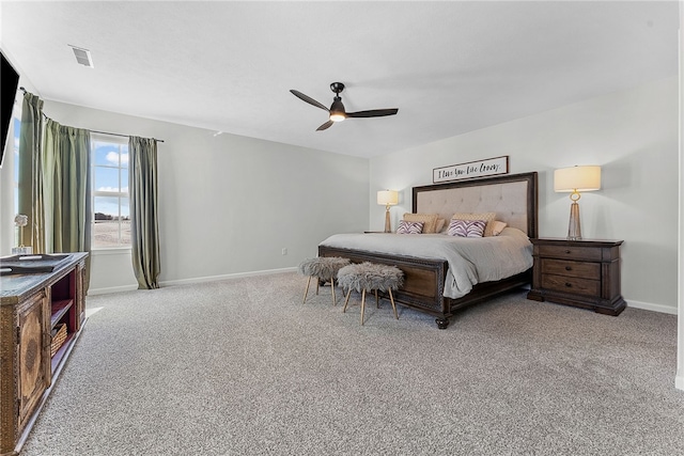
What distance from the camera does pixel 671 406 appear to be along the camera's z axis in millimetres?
1429

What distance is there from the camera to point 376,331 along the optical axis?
242 centimetres

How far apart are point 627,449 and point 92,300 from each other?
15.8ft

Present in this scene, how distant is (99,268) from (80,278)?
5.32ft

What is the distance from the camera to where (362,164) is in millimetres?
6418

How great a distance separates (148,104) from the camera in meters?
3.52

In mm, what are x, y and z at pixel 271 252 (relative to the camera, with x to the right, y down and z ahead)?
(-1291, 453, 5137)

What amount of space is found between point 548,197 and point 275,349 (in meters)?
3.91

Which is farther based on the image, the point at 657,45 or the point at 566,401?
the point at 657,45

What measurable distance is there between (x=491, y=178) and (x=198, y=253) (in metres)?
4.73

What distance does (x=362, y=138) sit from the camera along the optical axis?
4.91m

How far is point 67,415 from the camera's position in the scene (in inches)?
54.4

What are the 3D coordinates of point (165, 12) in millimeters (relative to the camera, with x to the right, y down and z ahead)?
(-1243, -1517, 1957)

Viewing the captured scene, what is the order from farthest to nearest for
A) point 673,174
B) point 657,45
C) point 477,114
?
point 477,114, point 673,174, point 657,45

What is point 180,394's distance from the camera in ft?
5.07

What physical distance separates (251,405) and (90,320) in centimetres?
236

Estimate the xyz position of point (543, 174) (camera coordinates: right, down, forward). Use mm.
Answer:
(2739, -727, 3787)

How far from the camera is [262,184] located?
5004 millimetres

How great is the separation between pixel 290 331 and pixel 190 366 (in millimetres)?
802

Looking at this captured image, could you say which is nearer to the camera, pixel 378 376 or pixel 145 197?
pixel 378 376

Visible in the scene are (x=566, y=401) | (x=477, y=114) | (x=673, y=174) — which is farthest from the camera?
(x=477, y=114)

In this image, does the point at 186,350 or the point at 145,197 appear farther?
the point at 145,197

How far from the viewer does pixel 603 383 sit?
1630 millimetres
